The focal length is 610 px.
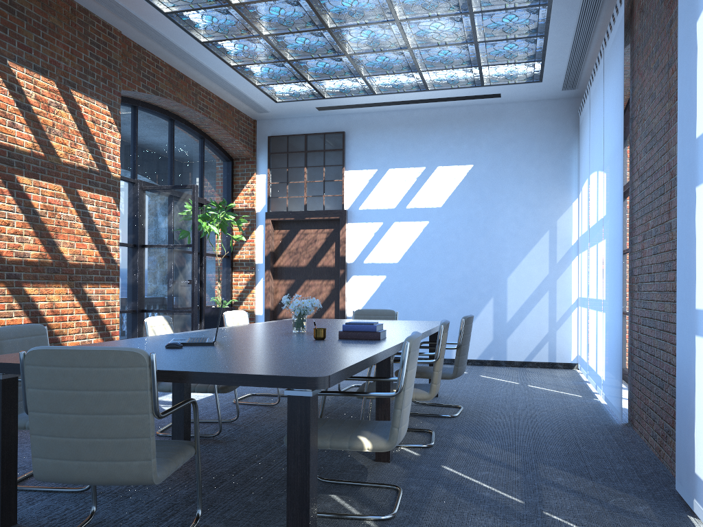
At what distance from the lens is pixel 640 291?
486 centimetres

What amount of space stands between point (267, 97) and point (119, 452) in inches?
294

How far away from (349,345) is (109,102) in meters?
4.50

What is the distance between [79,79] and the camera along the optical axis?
240 inches

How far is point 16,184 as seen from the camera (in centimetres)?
534

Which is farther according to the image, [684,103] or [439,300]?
[439,300]

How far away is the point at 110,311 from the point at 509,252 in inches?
224

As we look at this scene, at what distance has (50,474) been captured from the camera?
2.46 m

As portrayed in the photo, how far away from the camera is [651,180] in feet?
14.6

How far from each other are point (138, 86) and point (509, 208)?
17.8ft

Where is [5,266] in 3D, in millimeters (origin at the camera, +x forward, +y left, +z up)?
(5241, 2978, 183)

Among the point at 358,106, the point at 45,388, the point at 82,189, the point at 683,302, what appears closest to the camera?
the point at 45,388

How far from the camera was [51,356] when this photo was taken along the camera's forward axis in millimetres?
2381

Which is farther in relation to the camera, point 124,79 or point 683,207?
point 124,79

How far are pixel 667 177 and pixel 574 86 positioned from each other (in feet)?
16.3

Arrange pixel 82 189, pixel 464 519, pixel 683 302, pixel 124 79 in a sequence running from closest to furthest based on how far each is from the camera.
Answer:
pixel 464 519 < pixel 683 302 < pixel 82 189 < pixel 124 79

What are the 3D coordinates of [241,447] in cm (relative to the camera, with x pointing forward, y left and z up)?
(441, 80, -116)

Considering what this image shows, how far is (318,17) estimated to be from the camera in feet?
20.9

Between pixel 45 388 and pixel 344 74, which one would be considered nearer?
pixel 45 388

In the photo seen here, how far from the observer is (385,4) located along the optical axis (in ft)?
20.0

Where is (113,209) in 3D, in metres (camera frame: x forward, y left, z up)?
(6.64, 2.60, 0.85)

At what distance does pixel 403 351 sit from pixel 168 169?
6.52m

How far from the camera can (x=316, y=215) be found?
390 inches
